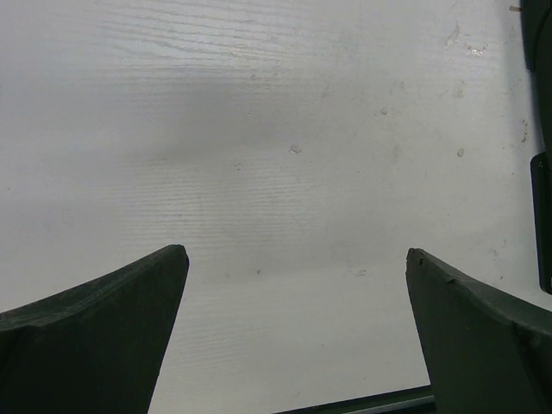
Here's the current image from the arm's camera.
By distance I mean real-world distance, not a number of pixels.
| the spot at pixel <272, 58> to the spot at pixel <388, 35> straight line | 8 centimetres. |
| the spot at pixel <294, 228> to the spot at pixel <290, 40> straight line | 13 centimetres. |
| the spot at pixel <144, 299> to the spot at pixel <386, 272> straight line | 24 centimetres. |
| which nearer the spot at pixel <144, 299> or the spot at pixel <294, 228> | The spot at pixel <144, 299>. |
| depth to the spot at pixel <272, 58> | 25 centimetres. |
